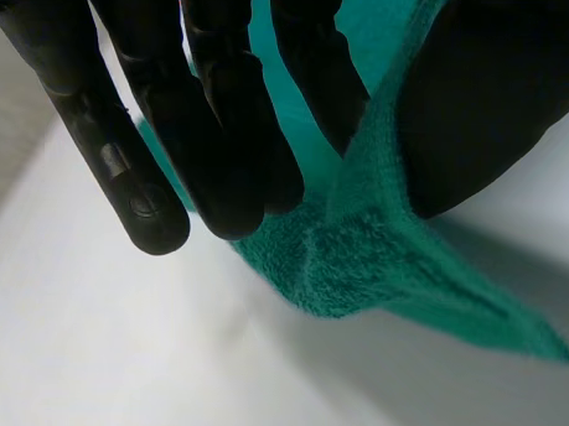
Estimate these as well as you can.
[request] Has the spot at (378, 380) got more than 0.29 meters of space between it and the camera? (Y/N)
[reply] N.
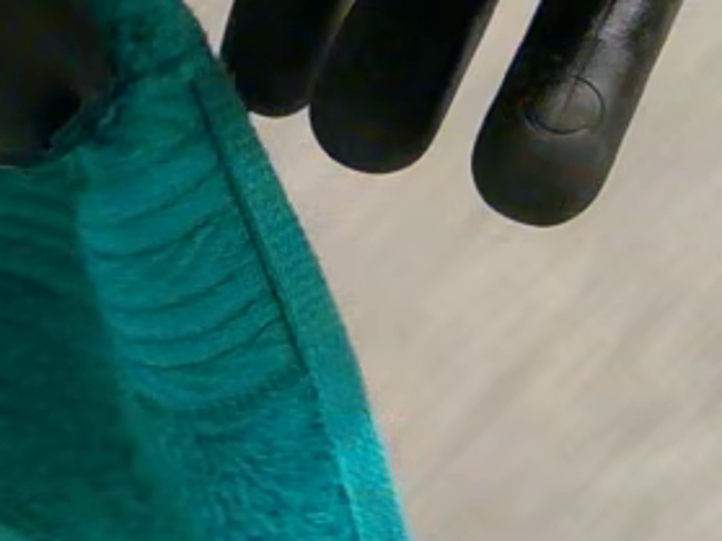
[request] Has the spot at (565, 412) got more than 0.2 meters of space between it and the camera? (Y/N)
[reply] Y.
